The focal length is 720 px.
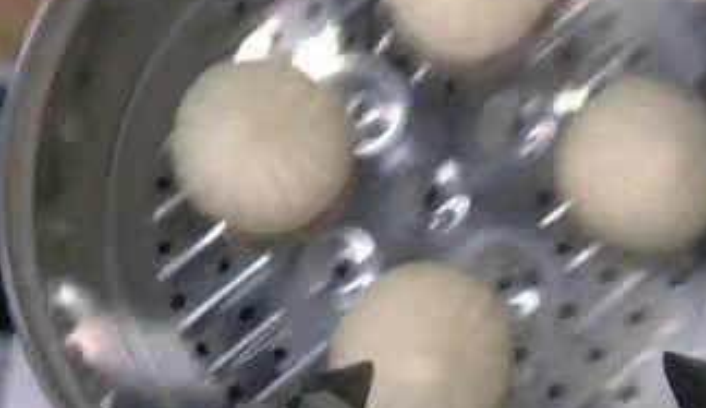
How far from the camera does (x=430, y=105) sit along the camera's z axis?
1.080ft

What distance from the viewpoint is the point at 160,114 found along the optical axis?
342mm

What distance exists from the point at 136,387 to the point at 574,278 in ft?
0.60

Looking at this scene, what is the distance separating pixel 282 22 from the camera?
0.35m

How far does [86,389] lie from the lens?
0.26m

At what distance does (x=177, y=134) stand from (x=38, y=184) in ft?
0.17

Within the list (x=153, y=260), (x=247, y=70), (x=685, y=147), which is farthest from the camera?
(x=153, y=260)

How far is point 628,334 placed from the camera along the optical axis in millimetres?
303

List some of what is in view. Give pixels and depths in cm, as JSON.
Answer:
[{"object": "steamer", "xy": [49, 164], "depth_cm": 29.1}]

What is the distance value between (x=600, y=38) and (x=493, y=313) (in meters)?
0.14

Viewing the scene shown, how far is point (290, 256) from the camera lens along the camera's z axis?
327 mm

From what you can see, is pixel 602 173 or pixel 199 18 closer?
pixel 602 173

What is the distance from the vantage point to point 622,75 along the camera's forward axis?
0.31 metres

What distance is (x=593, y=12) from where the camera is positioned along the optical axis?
0.32 metres

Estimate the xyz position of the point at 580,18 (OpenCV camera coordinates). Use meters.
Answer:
(0.105, -0.086, 0.320)

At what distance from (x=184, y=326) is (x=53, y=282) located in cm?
6.4

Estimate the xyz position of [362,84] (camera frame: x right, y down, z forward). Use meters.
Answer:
(0.006, -0.055, 0.336)
